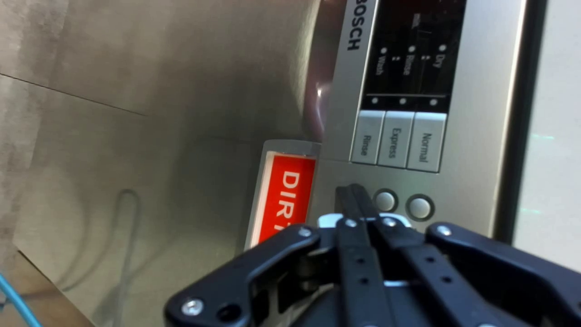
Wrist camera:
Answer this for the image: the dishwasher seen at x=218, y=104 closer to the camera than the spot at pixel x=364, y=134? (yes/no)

No.

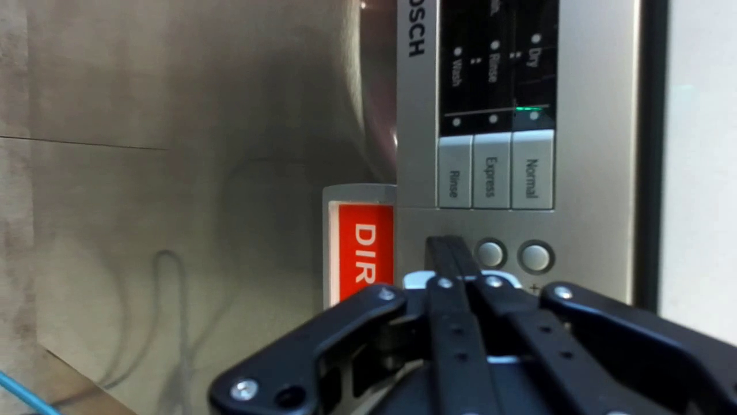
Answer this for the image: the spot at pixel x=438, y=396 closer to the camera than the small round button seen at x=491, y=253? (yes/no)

Yes.

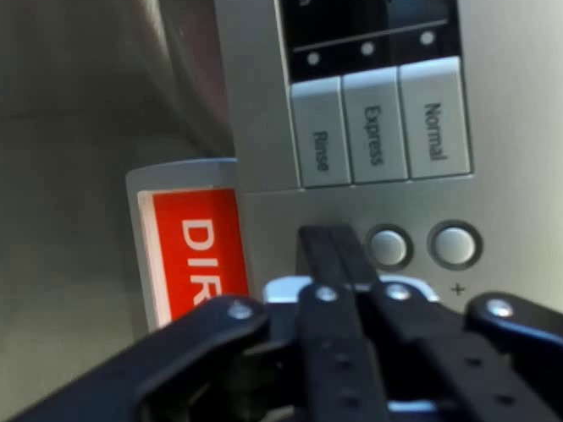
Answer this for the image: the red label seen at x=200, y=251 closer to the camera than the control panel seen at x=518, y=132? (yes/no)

No.

